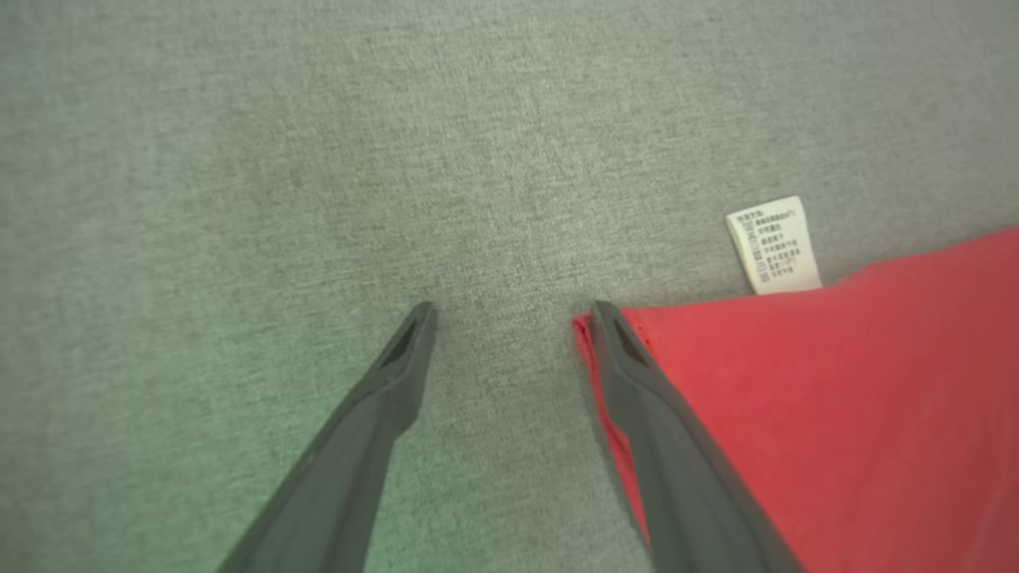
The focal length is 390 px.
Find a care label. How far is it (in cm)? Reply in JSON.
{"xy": [774, 244], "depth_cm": 12.2}
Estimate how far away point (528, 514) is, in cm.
10.4
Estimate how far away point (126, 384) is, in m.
0.087
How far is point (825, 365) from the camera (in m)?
0.120
